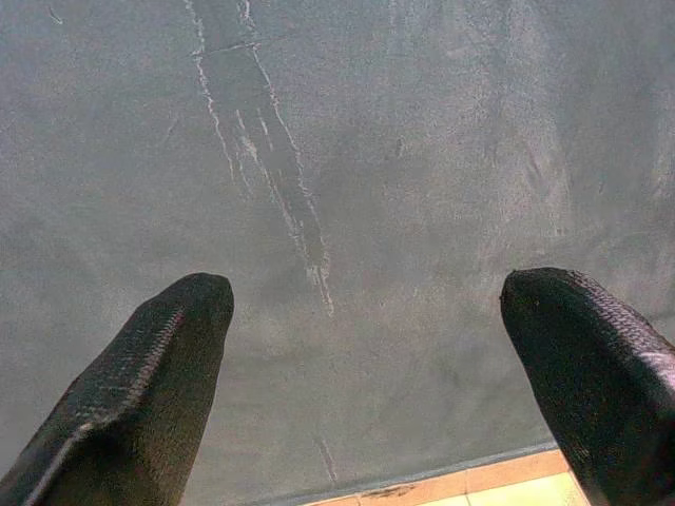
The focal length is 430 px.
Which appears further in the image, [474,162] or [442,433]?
[442,433]

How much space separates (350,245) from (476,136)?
0.15 metres

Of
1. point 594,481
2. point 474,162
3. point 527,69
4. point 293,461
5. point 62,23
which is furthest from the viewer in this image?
point 293,461

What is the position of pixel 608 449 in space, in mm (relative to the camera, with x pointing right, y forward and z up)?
(41, 65, -30)

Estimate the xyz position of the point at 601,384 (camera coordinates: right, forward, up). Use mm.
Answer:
(41, 67, -21)

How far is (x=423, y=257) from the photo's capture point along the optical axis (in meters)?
0.43

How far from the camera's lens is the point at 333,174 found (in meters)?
0.36

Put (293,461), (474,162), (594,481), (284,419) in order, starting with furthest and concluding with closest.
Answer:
1. (293,461)
2. (284,419)
3. (474,162)
4. (594,481)

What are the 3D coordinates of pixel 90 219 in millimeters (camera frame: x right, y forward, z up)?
(-210, 357, 27)

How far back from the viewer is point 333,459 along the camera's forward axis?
0.65 m

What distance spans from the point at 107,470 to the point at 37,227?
0.38m

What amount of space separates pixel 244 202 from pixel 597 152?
0.32m

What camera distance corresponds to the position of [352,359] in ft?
1.68

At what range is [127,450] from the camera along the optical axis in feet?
0.19

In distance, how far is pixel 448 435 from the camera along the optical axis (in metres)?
0.65

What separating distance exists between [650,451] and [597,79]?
1.215ft

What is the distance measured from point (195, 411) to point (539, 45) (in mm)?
354

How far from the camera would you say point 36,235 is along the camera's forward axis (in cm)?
35.9

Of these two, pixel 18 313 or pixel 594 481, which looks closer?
pixel 594 481

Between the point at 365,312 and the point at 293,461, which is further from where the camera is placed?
the point at 293,461

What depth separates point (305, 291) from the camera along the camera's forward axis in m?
0.44

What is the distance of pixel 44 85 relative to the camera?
0.963 ft

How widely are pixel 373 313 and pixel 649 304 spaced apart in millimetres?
344
